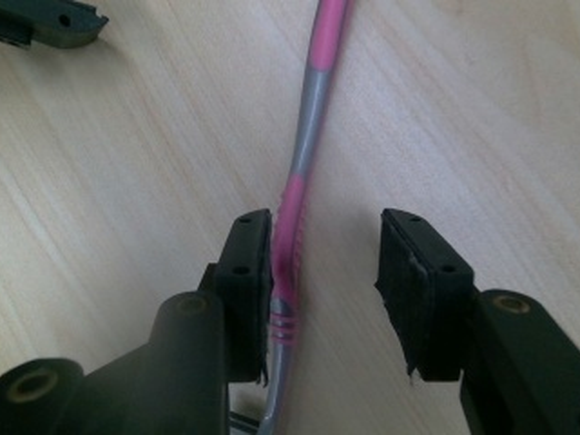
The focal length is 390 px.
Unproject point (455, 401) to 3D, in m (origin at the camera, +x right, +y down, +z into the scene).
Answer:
(0.052, 0.058, 0.123)

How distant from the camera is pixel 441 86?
121 millimetres

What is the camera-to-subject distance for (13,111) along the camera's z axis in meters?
0.136

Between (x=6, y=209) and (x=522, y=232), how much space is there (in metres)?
0.172

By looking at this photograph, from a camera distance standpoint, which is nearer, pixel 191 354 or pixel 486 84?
pixel 191 354

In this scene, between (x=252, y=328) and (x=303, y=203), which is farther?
(x=303, y=203)

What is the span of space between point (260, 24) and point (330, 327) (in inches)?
3.94

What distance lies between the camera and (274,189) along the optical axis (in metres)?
0.127

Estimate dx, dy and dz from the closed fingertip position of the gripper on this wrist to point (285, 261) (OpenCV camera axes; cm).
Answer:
(-1.1, 0.6, 1.2)

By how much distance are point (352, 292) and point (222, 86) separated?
0.079 meters

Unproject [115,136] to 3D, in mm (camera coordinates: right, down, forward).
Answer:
(-59, -27, 132)

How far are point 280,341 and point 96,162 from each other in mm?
86

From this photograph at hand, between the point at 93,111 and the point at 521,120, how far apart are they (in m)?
0.138

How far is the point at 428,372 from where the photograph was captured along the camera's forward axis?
0.248ft

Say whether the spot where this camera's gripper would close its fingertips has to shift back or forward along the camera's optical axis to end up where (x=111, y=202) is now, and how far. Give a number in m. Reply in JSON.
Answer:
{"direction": "forward", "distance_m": 0.020}

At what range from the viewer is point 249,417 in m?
0.129

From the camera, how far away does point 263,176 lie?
0.418 feet

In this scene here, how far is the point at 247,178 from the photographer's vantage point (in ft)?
0.419

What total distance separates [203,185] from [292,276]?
41 mm

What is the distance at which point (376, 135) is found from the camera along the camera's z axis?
4.86 inches

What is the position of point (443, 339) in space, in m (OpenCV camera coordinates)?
(0.029, 0.023, 0.073)

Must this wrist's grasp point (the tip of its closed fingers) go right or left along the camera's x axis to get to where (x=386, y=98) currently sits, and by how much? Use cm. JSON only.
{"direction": "right", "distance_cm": 2.1}

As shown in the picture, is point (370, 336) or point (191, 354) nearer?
point (191, 354)

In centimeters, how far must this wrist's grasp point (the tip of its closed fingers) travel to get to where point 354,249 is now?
1.7

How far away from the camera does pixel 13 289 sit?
0.451 feet
